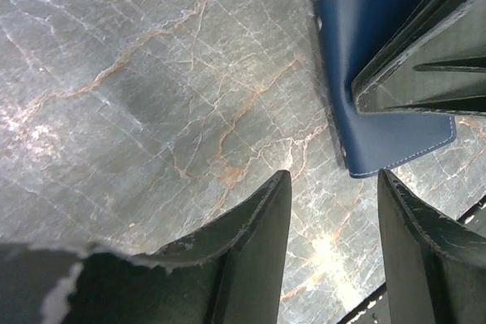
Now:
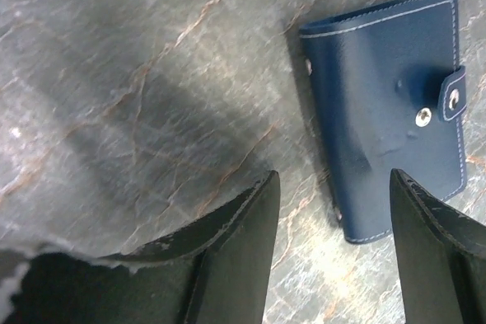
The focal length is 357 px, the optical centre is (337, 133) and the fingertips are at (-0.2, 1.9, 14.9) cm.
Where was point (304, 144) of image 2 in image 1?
[321, 79]
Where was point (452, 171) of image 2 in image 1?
[442, 121]
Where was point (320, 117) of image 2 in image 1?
[326, 66]
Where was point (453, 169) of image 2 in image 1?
[443, 120]
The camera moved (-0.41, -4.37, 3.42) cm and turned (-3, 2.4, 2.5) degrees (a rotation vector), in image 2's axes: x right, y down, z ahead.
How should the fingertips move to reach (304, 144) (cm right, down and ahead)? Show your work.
Same point in image 1: (321, 79)
Lens distortion: small
Without the rotation = (321, 79) rotated by (3, -2.4, -2.5) degrees = (303, 61)
Shift in y = 61 − 144 = -83 px
Pixels from centre = 61 − 133 = -72 px
Depth = (focal length × move down − pixels from centre × move ahead) / shift = (357 × (-4.37) − (-72) × 3.42) / (-83) = (-1560.09 − (-246.24)) / (-83) = -1313.85 / (-83) = 15.8 cm
Right of the camera = (x − centre x) × depth / focal length = (304 − 337) × 15.8 / 357 = -1.5 cm
Down from the camera = (y − centre y) × depth / focal length = (144 − 133) × 15.8 / 357 = 0.5 cm
Offset = (right, down, depth) − fingertips = (-1.5, 0.5, 15.8) − (-0.2, 1.9, 14.9) = (-1.3, -1.4, 0.9) cm
Is that point where the fingertips would close? no
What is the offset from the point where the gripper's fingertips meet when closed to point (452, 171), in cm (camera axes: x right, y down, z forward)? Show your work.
Same point in image 1: (442, 121)
Lens distortion: small
Without the rotation = (442, 121) rotated by (3, -2.4, -2.5) degrees = (425, 98)
Shift in y = 98 − 171 = -73 px
Pixels from centre = 98 − 133 = -35 px
Depth = (focal length × move down − pixels from centre × move ahead) / shift = (357 × (-4.37) − (-35) × 3.42) / (-73) = (-1560.09 − (-119.7)) / (-73) = -1440.39 / (-73) = 19.7 cm
Right of the camera = (x − centre x) × depth / focal length = (452 − 337) × 19.7 / 357 = 6.3 cm
Down from the camera = (y − centre y) × depth / focal length = (171 − 133) × 19.7 / 357 = 2.1 cm
Offset = (right, down, depth) − fingertips = (6.3, 2.1, 19.7) − (-0.2, 1.9, 14.9) = (6.5, 0.2, 4.8) cm
Is that point where the fingertips would close? no
